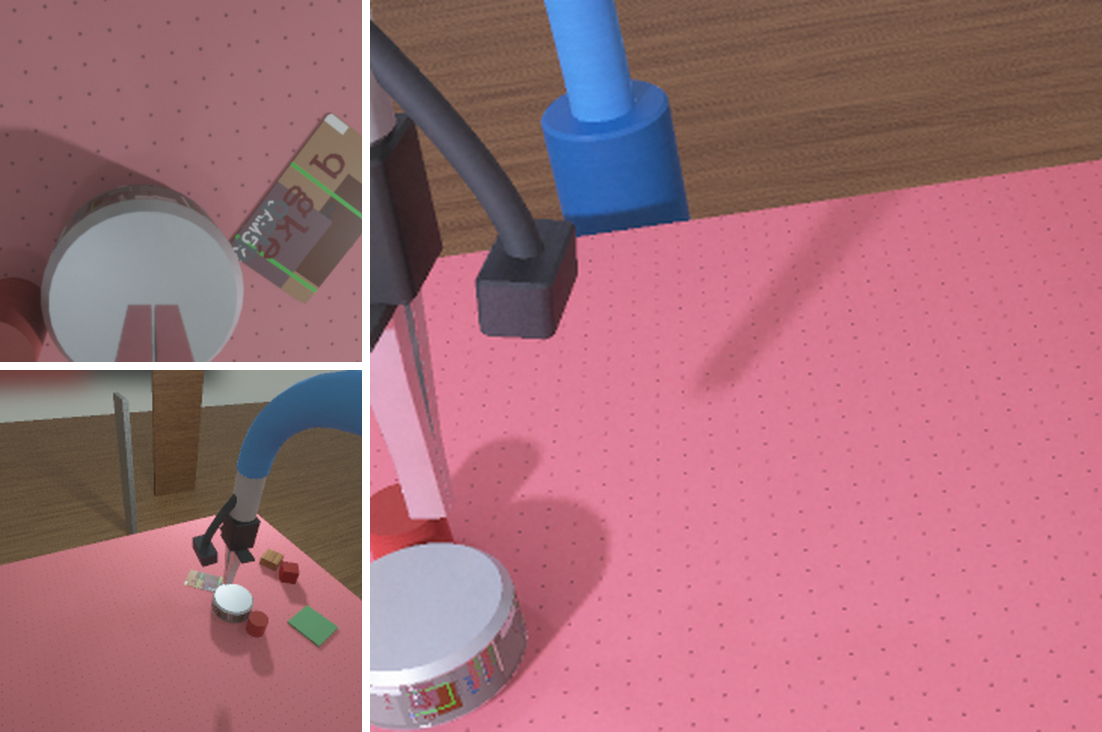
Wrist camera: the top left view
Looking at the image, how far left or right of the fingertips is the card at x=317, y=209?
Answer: right 8.5 cm
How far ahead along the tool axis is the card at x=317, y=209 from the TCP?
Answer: 9.2 cm
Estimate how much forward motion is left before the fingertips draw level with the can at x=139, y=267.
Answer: 5.2 cm
